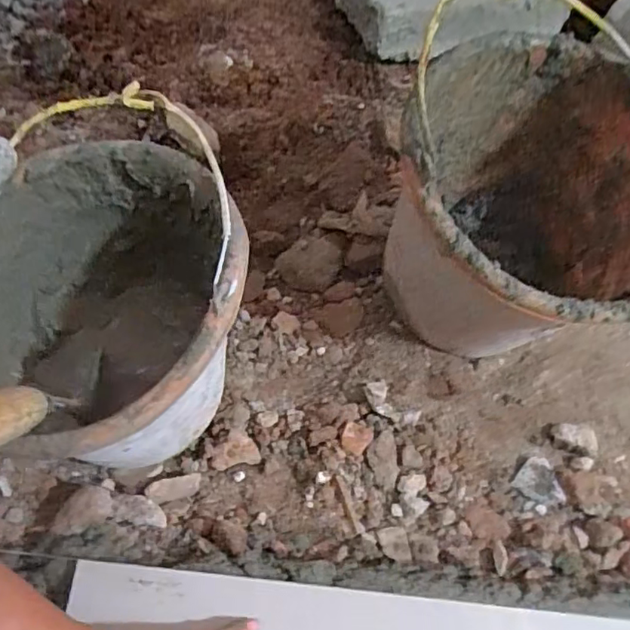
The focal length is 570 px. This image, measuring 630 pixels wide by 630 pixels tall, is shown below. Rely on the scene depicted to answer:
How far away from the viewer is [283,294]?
689 millimetres

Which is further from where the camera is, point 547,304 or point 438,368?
point 438,368

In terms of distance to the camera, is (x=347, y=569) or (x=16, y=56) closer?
(x=347, y=569)

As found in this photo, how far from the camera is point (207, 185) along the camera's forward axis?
508 millimetres

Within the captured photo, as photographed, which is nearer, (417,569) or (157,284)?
(417,569)

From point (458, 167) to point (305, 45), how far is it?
45.1 centimetres

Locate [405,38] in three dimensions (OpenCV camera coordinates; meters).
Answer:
(0.118, -0.382, 0.922)

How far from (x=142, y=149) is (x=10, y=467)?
329mm

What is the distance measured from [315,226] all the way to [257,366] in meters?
0.195

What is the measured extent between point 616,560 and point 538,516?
0.072m

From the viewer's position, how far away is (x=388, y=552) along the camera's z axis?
508mm

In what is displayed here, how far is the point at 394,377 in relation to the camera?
24.97 inches

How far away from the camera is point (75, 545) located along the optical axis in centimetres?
45.9

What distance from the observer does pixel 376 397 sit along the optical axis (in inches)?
23.53

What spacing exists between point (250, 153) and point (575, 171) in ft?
1.303

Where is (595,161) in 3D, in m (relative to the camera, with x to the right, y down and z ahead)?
(0.276, -0.145, 0.654)

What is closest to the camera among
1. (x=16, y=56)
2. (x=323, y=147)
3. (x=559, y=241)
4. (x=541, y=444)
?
(x=541, y=444)

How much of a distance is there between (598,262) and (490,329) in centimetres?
15.1

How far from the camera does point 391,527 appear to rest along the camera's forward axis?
540mm

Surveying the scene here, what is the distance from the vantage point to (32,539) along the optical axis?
0.481 m

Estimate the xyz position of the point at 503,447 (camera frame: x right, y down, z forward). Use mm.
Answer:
(190, 143, 606)

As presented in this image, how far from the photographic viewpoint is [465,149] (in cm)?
66.5

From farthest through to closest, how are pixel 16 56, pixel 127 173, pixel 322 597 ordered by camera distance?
pixel 16 56 → pixel 127 173 → pixel 322 597
